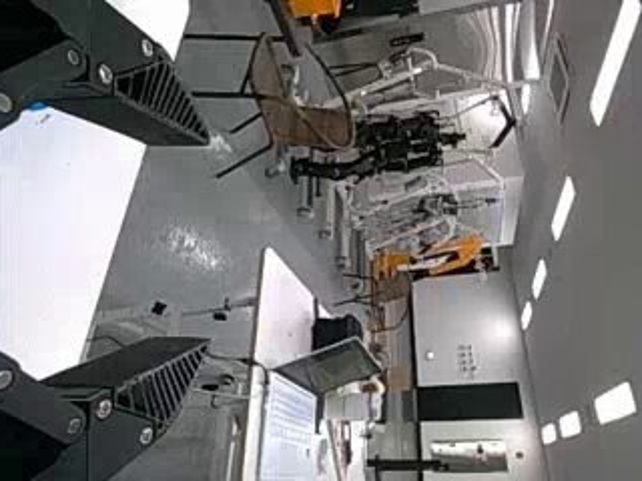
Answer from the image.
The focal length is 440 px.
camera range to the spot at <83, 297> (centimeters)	52.0
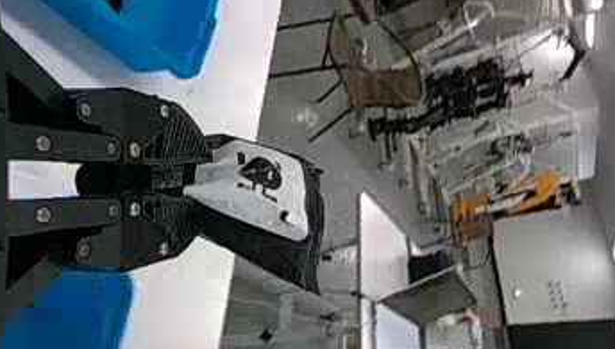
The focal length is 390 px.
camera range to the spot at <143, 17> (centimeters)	49.7
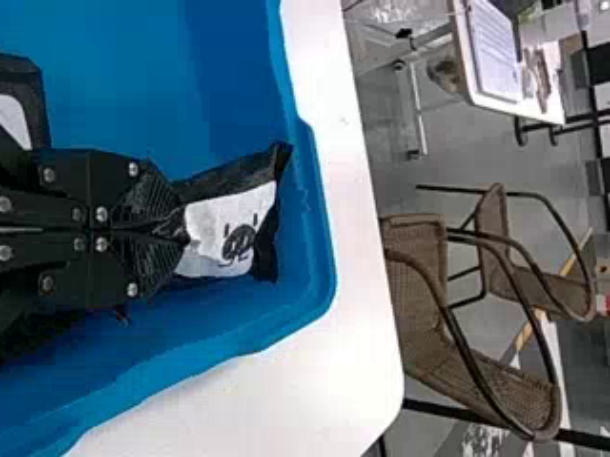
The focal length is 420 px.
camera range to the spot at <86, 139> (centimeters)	23.2
